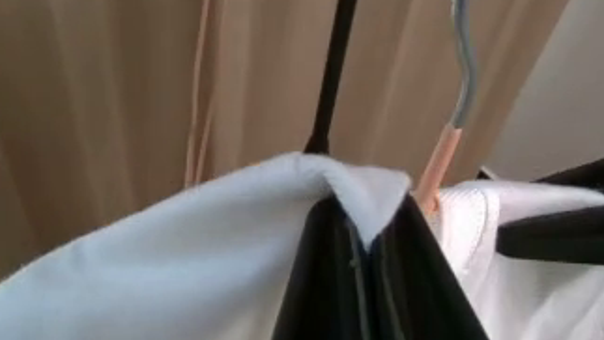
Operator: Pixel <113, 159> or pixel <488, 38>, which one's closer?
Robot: Pixel <113, 159>.
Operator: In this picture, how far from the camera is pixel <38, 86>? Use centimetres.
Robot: Roughly 73.2 cm.
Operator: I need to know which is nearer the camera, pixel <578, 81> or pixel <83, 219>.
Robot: Pixel <83, 219>.
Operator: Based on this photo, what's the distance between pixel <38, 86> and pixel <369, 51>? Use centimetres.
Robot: Roughly 47.0 cm.
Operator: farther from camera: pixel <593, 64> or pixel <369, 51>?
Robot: Pixel <593, 64>.
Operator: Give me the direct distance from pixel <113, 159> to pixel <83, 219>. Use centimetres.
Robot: Roughly 12.0 cm.
